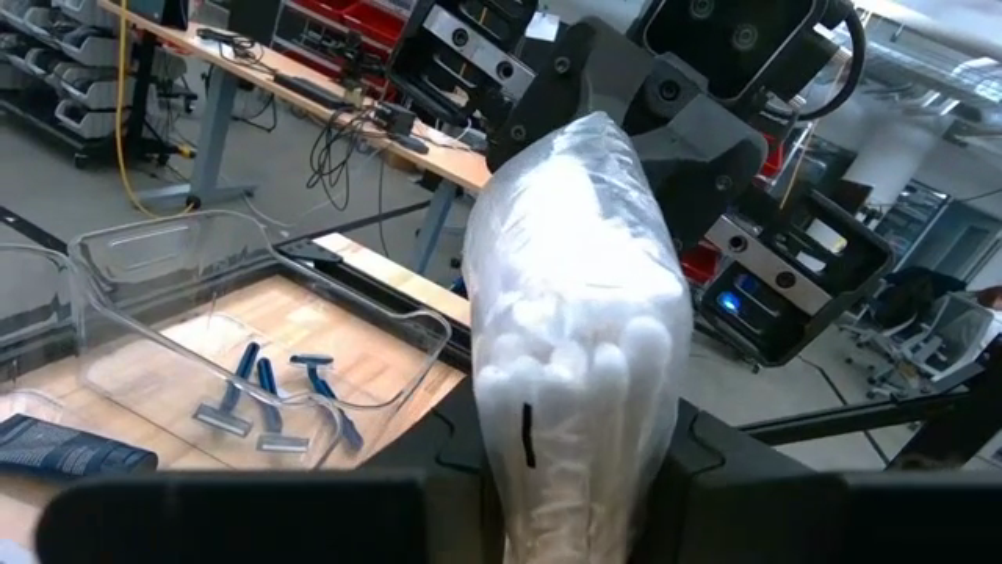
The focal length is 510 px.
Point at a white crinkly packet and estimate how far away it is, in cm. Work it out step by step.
Location: (578, 298)
Endpoints: (472, 350), (690, 330)
Apparent span = √((690 - 472)² + (350 - 330)²) = 219 px
Real span ≈ 3.0 cm
Distance from the camera = focal length × real span / apparent span = 510 × 3.0 / 219 = 7.0 cm
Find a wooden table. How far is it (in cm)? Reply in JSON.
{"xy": [35, 383], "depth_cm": 35.9}
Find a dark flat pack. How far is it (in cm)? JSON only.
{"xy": [71, 444], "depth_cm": 30.5}
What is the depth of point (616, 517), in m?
0.067
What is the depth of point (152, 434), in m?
0.361
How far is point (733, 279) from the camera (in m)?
0.185
